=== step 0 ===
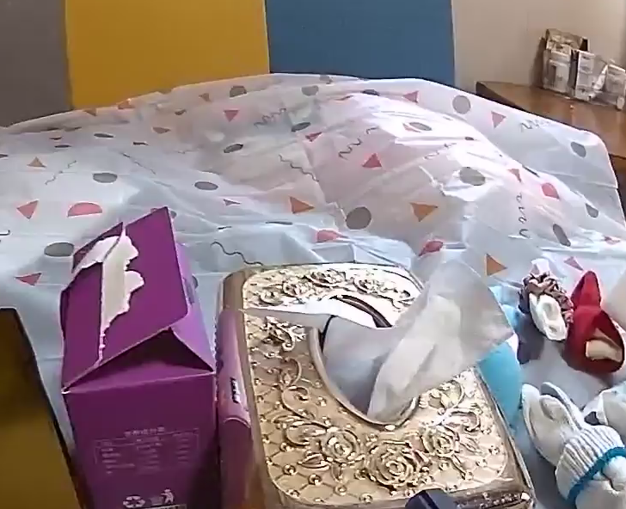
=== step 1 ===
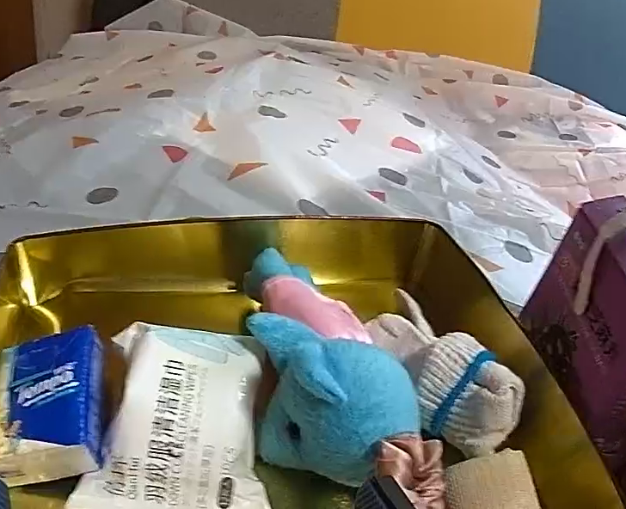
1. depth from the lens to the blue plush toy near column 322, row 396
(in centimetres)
19 cm
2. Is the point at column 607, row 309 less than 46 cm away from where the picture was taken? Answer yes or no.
yes
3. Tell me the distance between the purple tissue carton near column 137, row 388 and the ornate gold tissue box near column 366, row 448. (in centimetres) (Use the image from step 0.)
9 cm
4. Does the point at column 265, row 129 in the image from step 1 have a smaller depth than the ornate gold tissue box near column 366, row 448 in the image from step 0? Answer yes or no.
no
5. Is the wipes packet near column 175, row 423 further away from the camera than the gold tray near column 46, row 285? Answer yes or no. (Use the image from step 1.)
no
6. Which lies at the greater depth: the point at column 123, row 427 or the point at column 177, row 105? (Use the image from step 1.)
the point at column 177, row 105
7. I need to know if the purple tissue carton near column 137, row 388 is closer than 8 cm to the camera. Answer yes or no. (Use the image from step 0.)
no
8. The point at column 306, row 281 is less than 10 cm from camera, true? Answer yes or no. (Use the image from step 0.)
no
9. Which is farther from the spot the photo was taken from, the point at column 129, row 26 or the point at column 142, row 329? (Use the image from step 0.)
the point at column 129, row 26
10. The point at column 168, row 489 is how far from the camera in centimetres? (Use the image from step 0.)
21 cm
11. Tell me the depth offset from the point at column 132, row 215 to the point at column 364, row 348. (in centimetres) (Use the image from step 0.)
-34 cm
